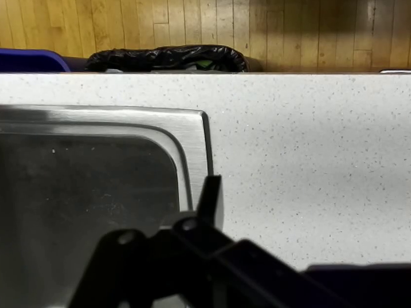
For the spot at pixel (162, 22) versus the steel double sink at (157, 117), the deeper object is the spot at pixel (162, 22).
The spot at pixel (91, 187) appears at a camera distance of six hundred nine millimetres.
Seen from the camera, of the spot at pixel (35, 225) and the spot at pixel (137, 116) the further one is the spot at pixel (35, 225).
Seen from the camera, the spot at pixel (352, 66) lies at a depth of one thousand one hundred fifty-eight millimetres.
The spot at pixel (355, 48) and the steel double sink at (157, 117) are nine hundred thirty-eight millimetres apart.
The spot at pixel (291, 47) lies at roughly one thousand two hundred one millimetres from the camera.
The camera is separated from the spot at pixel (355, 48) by one thousand one hundred forty-one millimetres.
